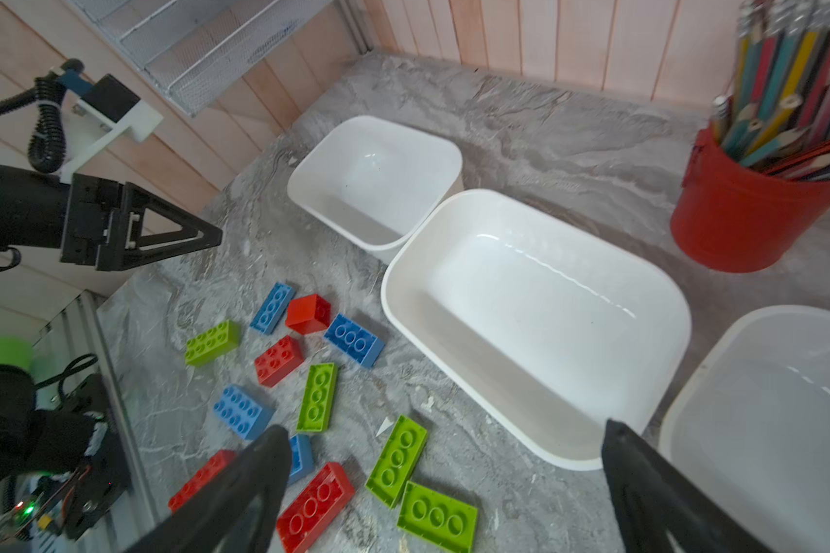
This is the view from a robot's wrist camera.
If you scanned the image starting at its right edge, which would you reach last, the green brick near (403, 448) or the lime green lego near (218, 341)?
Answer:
the lime green lego
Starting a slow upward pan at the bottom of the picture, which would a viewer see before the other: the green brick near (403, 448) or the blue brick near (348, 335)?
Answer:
the green brick
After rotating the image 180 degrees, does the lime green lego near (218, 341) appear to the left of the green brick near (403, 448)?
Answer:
no
